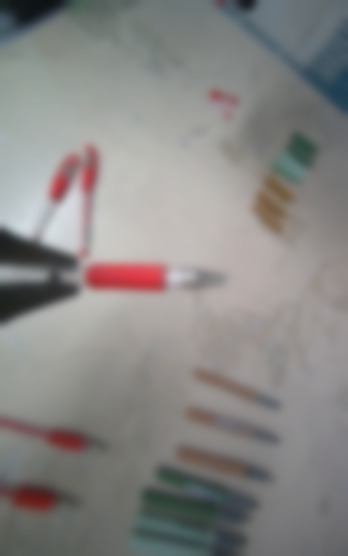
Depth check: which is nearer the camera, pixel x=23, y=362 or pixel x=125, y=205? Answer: pixel x=23, y=362
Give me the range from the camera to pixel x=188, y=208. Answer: around 286 millimetres
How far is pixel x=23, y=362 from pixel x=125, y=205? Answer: around 207 millimetres
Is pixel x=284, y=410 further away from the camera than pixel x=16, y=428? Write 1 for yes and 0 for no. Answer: 1
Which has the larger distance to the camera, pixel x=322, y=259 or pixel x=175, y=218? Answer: pixel x=322, y=259
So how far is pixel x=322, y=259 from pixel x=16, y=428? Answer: around 443 millimetres
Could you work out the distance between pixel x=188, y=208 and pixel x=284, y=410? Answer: around 304 millimetres
